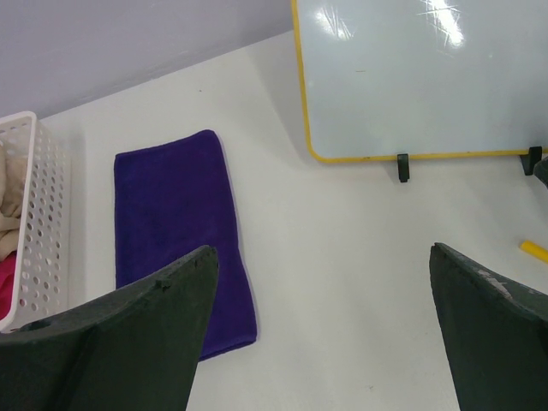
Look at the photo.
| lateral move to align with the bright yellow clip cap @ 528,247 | 22 cm right |
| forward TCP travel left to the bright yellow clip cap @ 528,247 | 14 cm |
